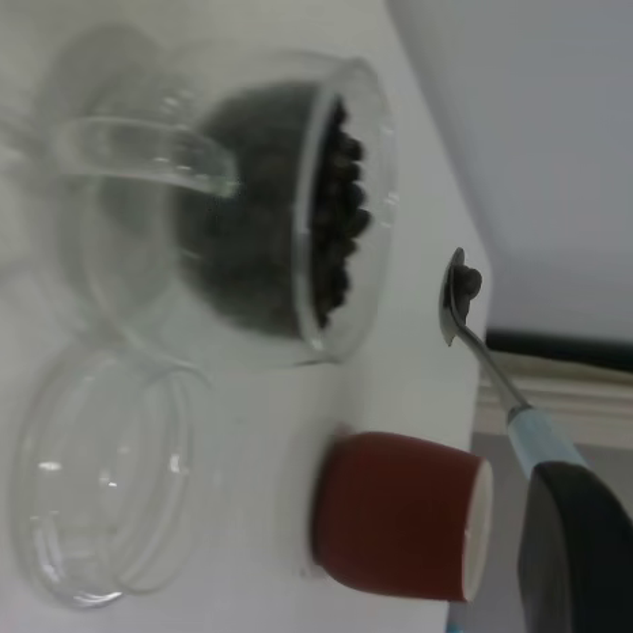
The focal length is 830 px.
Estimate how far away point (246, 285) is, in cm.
22.5
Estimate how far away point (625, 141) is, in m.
0.678
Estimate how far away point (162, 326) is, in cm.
29.7
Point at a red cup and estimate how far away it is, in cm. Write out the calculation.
Location: (404, 503)
Edge pixels: (391, 594), (413, 439)
Apparent span = √((413 - 391)² + (594 - 439)²) = 157 px
Physical span ≈ 8.7 cm
Depth = focal length · physical span / apparent span = 830 · 8.7 / 157 = 46.0 cm
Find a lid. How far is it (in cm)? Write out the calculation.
Location: (114, 474)
Edge pixels: (107, 601), (122, 348)
Apparent span = √((122 - 107)² + (601 - 348)²) = 253 px
Physical span ≈ 8.7 cm
Depth = focal length · physical span / apparent span = 830 · 8.7 / 253 = 28.5 cm
